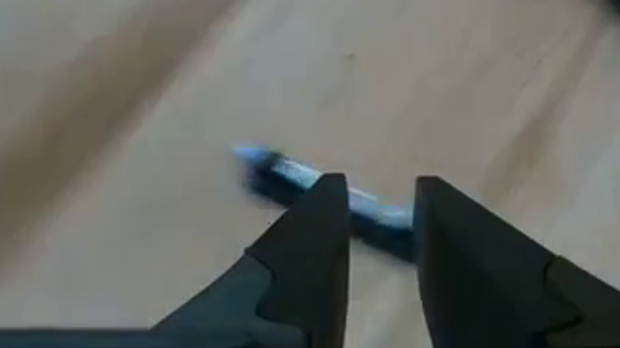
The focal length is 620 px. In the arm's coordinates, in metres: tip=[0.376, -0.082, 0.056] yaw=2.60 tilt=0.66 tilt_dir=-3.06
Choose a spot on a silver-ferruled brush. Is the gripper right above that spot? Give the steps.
Silver-ferruled brush: at (284, 175)
Spot straight below the gripper: (274, 182)
Error right in the picture ≈ 0.003 m
Error up in the picture ≈ 0.002 m
Picture right, in the arm's axes = (cos(yaw), sin(yaw)) = (cos(2.60), sin(2.60)) = (-0.857, 0.516)
Picture up, in the arm's axes = (-sin(yaw), cos(yaw)) = (-0.516, -0.857)
Move = error right × picture right + error up × picture up = 0.003 × (-0.857, 0.516) + 0.002 × (-0.516, -0.857) = (-0.004, 0.000) m
Goal = tip + move = (0.376, -0.082) + (-0.004, 0.000) = (0.372, -0.082) m
Length of the move = √((-0.004)² + 0.000²) = 0.004 m
Lined up (within 0.02 m)? 0.004 < 0.02, so yes
